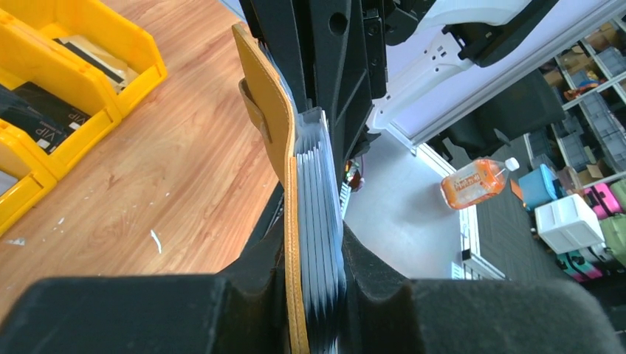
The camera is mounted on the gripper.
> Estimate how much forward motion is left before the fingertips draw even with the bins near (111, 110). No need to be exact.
0.25 m
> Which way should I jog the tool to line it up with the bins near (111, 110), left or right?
Left
